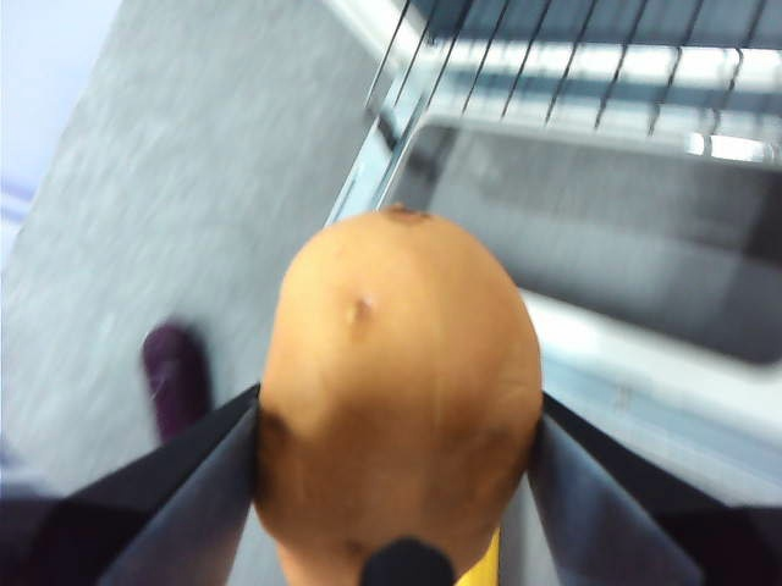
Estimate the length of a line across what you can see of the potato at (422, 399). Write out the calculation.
Actual size ~ 5.5 cm
Edges: (262, 393), (540, 404)
Size in the image = sqrt((540 - 262)**2 + (404 - 393)**2) = 278 px
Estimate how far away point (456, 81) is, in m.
0.345
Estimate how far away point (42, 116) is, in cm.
74.9
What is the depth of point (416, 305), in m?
0.094
